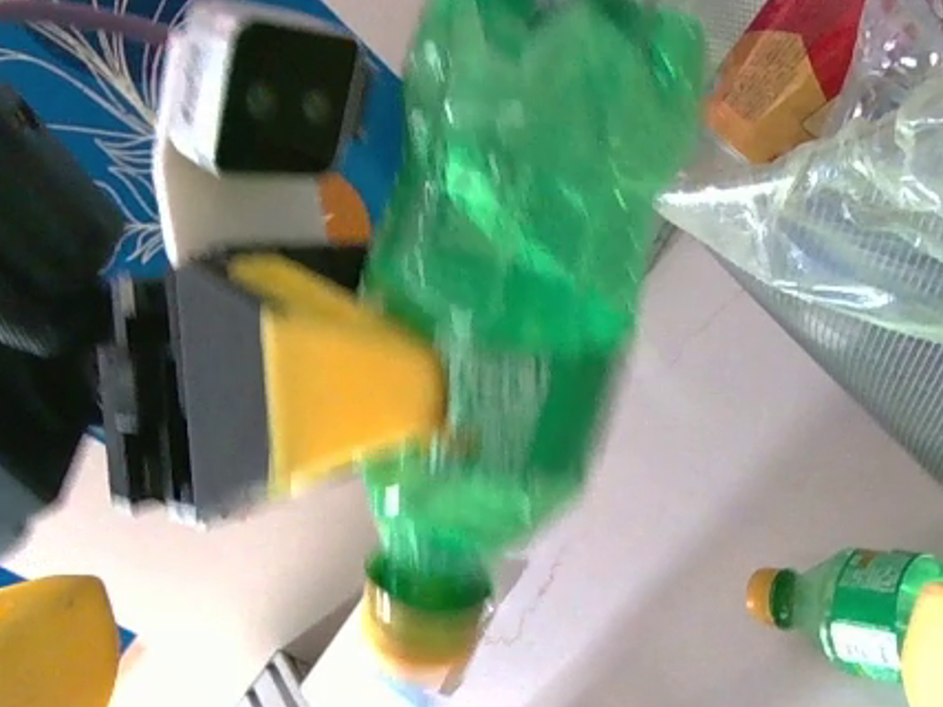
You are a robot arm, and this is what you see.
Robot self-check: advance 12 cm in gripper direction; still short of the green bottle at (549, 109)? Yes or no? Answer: no
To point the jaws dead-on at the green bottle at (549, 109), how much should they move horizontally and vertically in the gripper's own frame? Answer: right 0.7 cm, then up 3.6 cm
